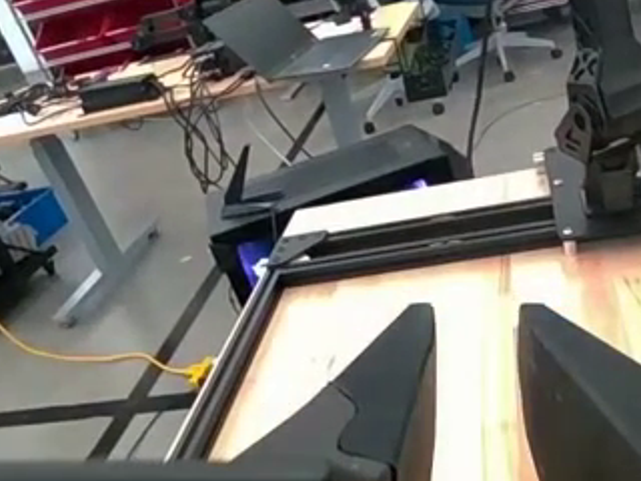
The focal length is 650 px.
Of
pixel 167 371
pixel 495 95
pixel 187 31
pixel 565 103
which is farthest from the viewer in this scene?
pixel 495 95

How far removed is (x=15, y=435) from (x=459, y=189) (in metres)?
1.894

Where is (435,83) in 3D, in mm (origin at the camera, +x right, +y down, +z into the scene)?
(363, -492, 1988)

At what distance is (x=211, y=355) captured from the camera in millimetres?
2224

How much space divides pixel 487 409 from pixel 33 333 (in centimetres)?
257.0

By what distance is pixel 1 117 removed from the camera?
2433mm

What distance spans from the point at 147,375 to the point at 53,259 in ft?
4.203

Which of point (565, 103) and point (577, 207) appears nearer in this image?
point (577, 207)

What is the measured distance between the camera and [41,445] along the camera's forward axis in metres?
2.082

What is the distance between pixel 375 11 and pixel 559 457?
2414mm

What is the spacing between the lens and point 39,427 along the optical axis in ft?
7.118

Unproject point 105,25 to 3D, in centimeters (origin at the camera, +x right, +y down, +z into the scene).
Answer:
(-148.1, -151.3, 477.5)

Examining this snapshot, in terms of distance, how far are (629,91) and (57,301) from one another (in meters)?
2.766

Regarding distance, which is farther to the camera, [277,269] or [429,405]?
[277,269]

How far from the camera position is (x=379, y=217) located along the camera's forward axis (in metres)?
0.791

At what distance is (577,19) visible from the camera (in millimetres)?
539

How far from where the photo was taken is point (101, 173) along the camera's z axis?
426.0cm

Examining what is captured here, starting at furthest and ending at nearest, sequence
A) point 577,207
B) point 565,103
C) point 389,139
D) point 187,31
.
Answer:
point 565,103 → point 187,31 → point 389,139 → point 577,207

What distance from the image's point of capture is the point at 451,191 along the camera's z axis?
792 mm

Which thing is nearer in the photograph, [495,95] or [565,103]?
[565,103]

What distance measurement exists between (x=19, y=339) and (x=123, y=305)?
15.55 inches

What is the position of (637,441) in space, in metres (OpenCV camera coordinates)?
(0.030, 0.019, 0.058)

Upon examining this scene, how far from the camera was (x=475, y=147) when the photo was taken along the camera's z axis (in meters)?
2.942
